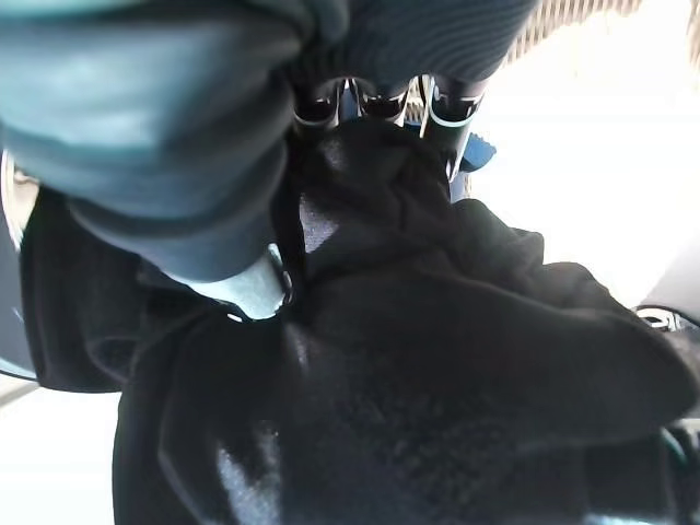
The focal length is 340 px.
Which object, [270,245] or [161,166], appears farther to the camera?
[270,245]

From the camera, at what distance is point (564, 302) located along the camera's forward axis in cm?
8.0

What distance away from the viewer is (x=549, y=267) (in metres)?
0.088

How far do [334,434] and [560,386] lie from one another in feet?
0.126

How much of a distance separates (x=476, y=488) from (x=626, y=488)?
26mm

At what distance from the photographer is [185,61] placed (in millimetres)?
34

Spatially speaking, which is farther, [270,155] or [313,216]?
[313,216]

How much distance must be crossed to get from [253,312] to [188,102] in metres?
0.052

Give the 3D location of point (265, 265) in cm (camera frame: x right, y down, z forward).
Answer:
(-1.4, -0.3, 7.1)

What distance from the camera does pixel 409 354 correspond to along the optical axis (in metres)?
0.063

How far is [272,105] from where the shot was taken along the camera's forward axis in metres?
0.045

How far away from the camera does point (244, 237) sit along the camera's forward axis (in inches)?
2.31

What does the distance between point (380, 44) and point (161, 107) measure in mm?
37

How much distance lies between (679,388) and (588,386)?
0.58 inches

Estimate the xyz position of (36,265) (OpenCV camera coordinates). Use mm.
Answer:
(-99, -5, 116)

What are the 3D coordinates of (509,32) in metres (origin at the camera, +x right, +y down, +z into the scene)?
(0.029, -0.041, 0.058)

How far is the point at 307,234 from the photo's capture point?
0.086 m

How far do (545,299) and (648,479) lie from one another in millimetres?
38

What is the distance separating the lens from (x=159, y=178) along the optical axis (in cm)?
4.3

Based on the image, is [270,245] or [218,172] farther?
[270,245]

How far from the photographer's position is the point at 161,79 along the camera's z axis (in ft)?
0.111
